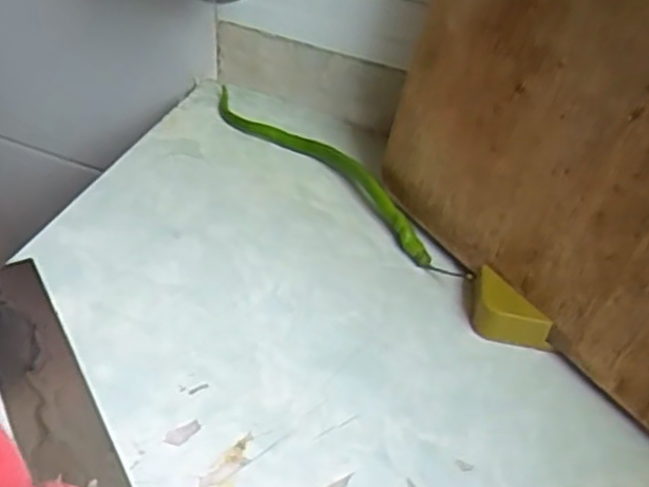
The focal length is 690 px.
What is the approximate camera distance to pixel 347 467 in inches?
15.86

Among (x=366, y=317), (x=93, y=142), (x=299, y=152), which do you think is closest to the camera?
(x=366, y=317)

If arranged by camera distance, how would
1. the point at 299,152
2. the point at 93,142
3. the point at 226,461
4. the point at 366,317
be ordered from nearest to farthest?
the point at 226,461, the point at 366,317, the point at 299,152, the point at 93,142

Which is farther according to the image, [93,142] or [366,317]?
[93,142]

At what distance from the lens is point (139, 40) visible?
707 millimetres

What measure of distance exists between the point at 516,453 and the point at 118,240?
1.034ft

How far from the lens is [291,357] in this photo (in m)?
0.46

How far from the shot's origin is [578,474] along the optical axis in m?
0.41

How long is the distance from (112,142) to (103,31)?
0.458 feet

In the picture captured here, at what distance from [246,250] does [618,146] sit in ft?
0.88

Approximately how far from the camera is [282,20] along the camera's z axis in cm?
61.8

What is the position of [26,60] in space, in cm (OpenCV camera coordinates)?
(-33.6, -20.6, 78.4)

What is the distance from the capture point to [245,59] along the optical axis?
0.65m

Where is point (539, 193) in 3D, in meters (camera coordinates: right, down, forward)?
(0.139, -0.032, 0.450)

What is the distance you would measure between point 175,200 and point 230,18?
0.614ft

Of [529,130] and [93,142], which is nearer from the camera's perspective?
[529,130]

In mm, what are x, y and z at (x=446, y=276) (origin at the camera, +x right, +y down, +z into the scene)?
(91, 24, 518)

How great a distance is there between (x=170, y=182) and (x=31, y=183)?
0.38m

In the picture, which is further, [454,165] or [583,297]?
[454,165]

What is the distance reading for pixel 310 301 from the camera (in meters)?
0.49

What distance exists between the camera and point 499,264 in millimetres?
491

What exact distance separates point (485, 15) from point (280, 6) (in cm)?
20.8

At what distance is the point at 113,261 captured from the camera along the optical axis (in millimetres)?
502
